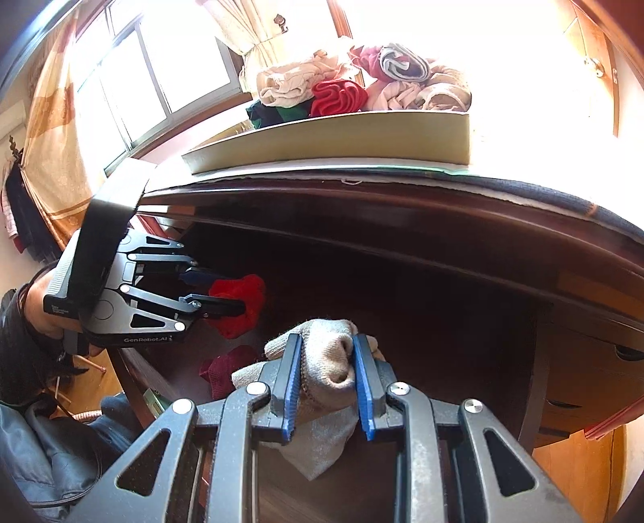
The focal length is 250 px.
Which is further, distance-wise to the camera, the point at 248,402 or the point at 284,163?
the point at 284,163

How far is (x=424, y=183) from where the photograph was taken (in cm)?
10.6

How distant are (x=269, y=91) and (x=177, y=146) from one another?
4.659ft

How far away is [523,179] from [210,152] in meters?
0.259

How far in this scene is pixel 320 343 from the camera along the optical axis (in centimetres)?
10.7

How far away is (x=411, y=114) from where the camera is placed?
10.7 centimetres

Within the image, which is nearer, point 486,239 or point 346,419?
point 486,239

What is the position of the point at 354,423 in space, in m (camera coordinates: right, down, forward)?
(0.021, 0.104, 0.153)

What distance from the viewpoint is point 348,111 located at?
225 millimetres

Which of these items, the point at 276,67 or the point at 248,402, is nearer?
the point at 248,402

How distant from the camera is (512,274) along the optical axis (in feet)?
0.349

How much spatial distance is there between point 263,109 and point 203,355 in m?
0.309

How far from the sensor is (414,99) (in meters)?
0.193

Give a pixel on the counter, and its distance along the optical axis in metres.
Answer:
(523, 188), 0.079 metres

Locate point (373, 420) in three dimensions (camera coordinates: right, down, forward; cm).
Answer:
(1.5, 4.5, 6.7)

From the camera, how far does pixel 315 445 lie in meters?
0.144

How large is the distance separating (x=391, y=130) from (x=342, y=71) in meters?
0.235

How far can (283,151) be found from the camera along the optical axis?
0.560 ft

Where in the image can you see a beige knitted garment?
[327,361]
